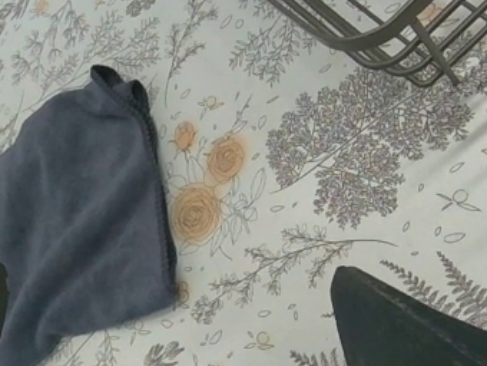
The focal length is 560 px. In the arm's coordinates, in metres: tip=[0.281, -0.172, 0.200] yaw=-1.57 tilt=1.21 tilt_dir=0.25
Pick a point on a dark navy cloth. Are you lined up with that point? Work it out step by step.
Dark navy cloth: pixel (56, 220)
Spot straight below the gripper: (367, 319)
Offset right in the picture ≈ -0.227 m
Offset up in the picture ≈ 0.083 m
Picture right, in the arm's axes = (cos(yaw), sin(yaw)) = (cos(-1.57), sin(-1.57)) = (0.001, -1.000)
Picture up, in the arm's axes = (-sin(yaw), cos(yaw)) = (1.000, 0.001)
Move = offset right · picture right + offset up · picture up = -0.227 · (0.001, -1.000) + 0.083 · (1.000, 0.001) = (0.083, 0.227) m
New position = tip + move = (0.281, -0.172) + (0.083, 0.227) = (0.364, 0.055) m
Distance to move = √(0.083² + 0.227²) = 0.242 m
Lined up (within 0.02 m)? 0.242 ≥ 0.02, so no
